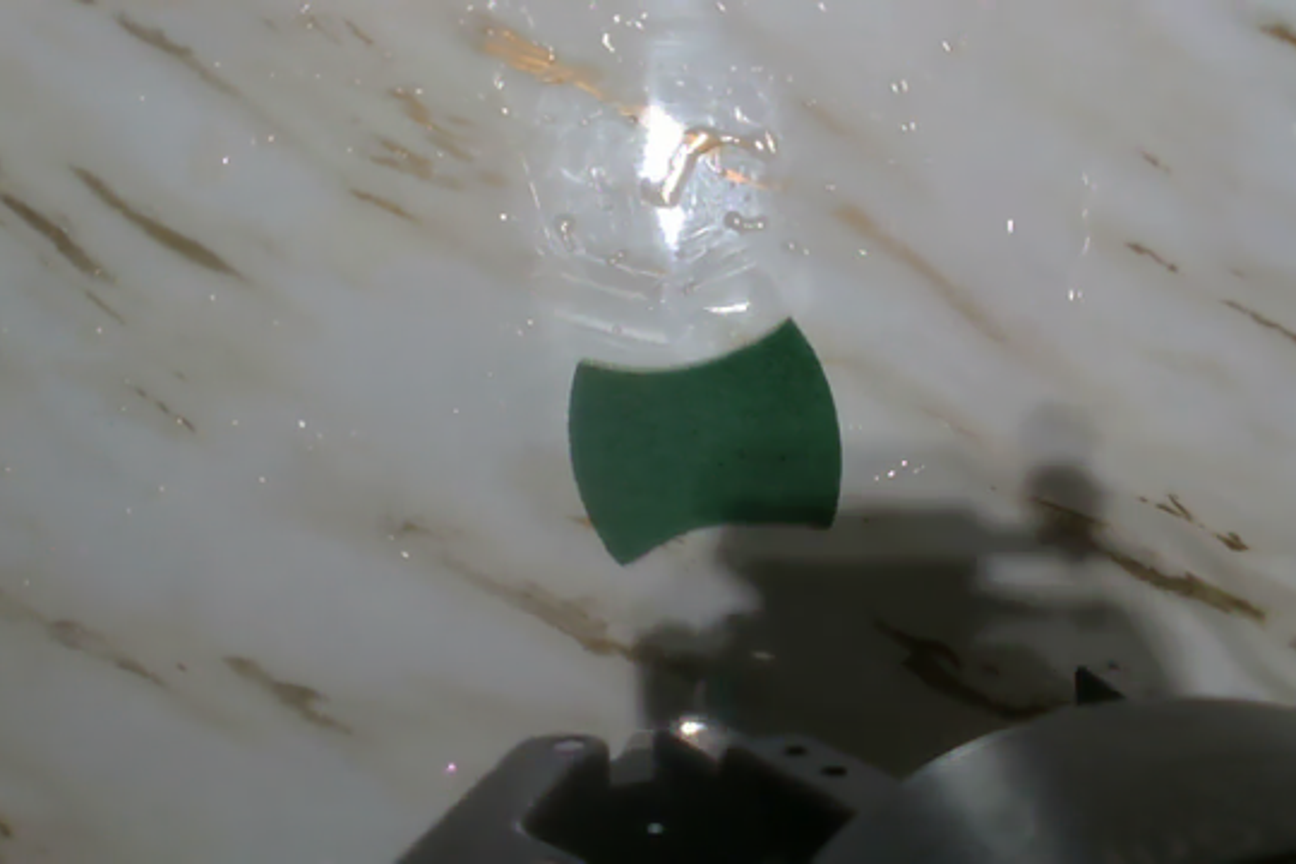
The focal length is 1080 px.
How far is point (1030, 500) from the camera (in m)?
0.43
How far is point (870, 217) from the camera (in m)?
0.42
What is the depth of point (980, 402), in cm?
42.9
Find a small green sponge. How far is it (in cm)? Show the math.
Position in the image: (704, 442)
Edge pixels: (574, 470), (835, 419)
Size in the image = √((835 − 574)² + (470 − 419)²) = 266 px
True size ≈ 10.5 cm
Depth = focal length × true size ÷ size in the image = 1080 × 10.5 ÷ 266 = 42.6 cm
